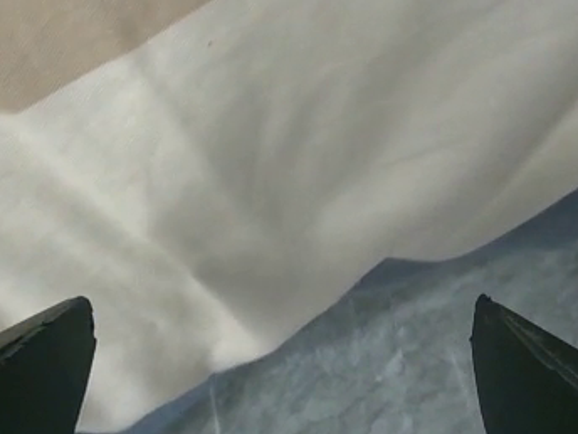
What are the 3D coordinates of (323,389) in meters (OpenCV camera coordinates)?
(0.016, 0.079, 0.300)

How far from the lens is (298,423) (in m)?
0.305

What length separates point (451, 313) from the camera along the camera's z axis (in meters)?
0.278

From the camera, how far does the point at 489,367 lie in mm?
134

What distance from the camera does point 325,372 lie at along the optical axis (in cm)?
30.0

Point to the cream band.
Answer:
[306, 172]

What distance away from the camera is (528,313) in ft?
0.871

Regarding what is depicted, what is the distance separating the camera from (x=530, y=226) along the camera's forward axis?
0.871 ft

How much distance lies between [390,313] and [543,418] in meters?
0.185

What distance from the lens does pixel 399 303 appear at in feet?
0.941

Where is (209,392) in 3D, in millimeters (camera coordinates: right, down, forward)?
(-39, 87, 325)

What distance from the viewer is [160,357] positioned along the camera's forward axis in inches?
7.64
